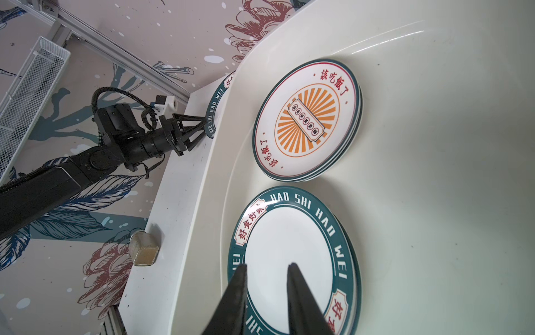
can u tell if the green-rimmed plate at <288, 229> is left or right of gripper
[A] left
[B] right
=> B
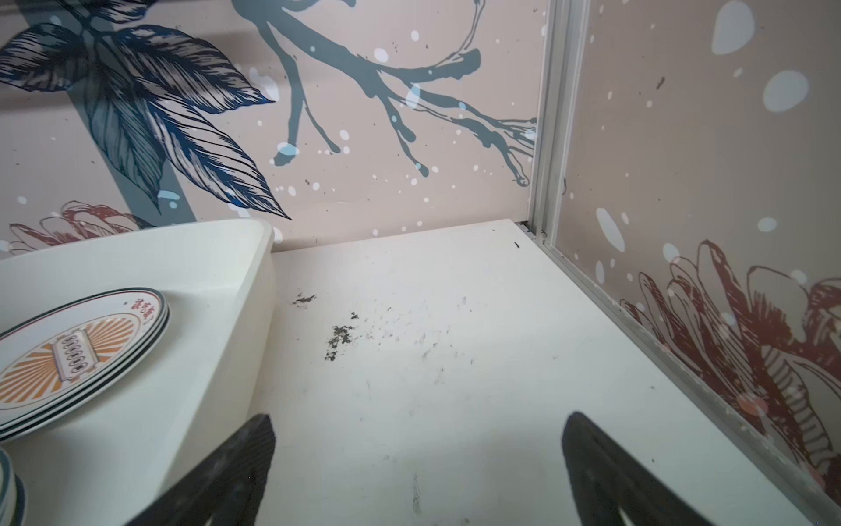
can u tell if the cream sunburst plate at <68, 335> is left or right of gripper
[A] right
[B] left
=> B
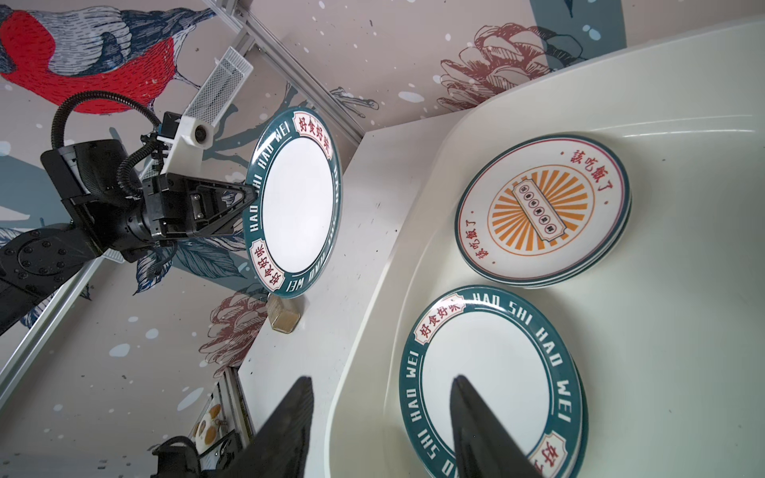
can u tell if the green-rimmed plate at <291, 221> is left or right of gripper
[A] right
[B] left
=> B
